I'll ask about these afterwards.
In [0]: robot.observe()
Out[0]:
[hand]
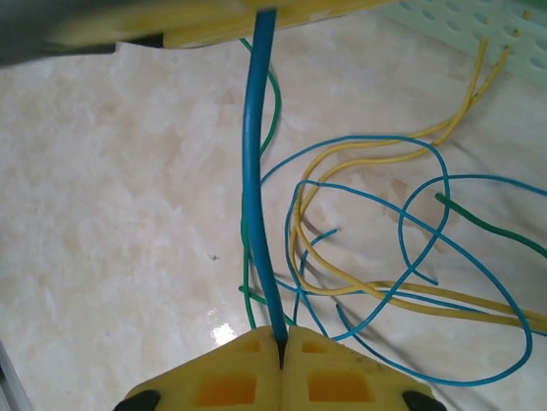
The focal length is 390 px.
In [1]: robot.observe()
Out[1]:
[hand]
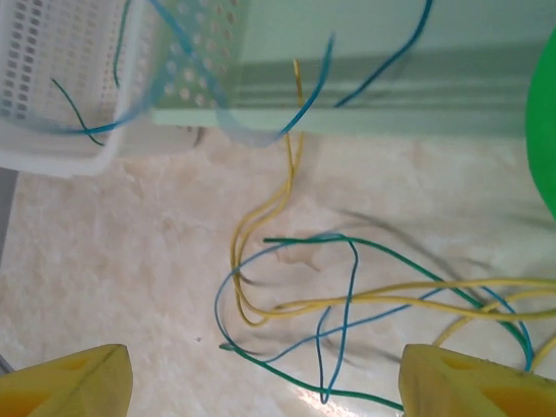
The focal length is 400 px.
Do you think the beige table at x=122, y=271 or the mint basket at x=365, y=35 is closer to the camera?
The mint basket is closer to the camera.
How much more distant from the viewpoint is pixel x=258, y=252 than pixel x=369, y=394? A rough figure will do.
Looks like 62 millimeters.
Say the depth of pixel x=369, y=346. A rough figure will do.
That's 256 millimeters.
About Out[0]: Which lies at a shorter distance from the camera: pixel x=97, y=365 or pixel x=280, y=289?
The nearer one is pixel x=280, y=289.
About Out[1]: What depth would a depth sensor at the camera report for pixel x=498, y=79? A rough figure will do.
I'd say 228 millimeters.
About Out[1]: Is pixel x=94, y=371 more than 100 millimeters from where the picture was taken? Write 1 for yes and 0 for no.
0
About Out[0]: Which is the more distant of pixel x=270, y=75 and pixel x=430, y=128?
Looks like pixel x=270, y=75.
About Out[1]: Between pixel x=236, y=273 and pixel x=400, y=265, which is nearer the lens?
It looks like pixel x=400, y=265 is nearer.
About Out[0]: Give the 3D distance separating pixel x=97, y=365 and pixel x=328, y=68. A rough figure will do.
About 249 millimeters, straight-line.
